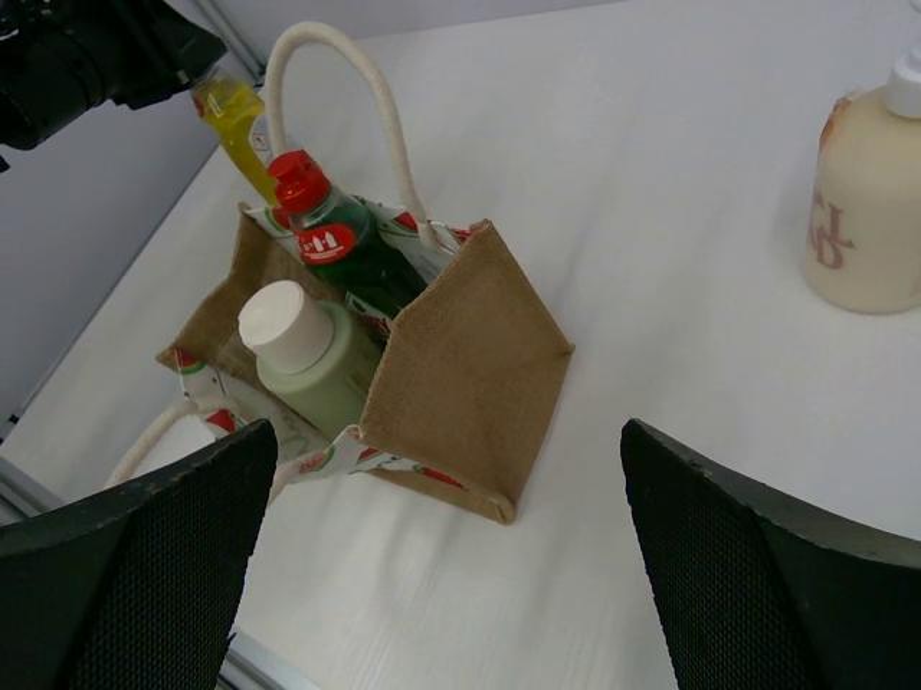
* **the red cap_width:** 3 cm
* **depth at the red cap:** 31 cm
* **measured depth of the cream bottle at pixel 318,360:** 34 cm
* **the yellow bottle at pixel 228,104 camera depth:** 51 cm
